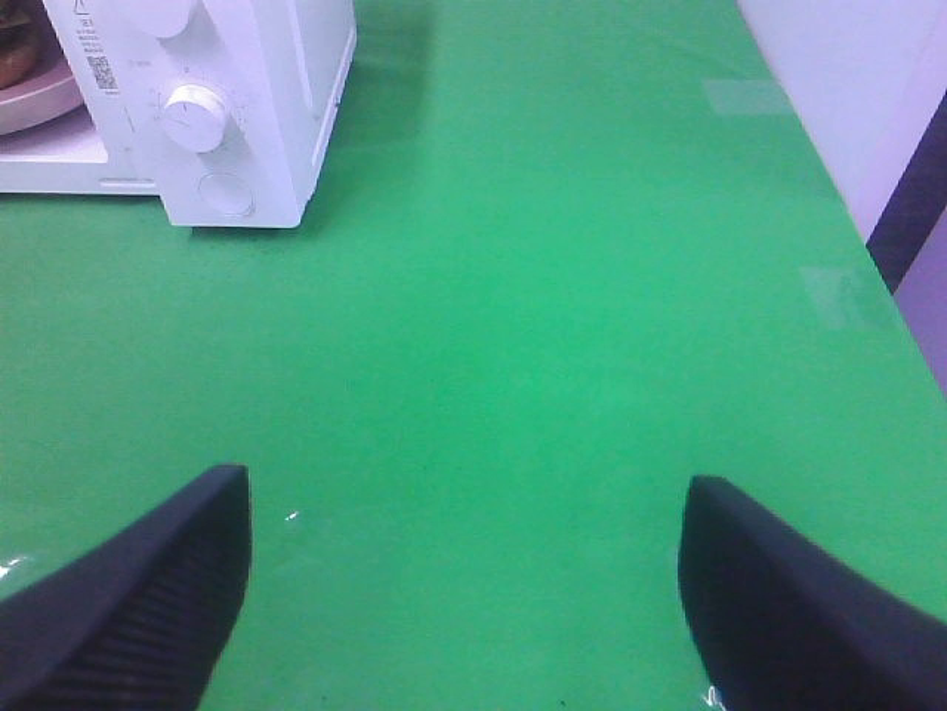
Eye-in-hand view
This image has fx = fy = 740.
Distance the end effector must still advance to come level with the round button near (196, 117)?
The round button near (196, 117) is 36.6 cm ahead.
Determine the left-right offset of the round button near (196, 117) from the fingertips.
Looks like 16.0 cm to the left.
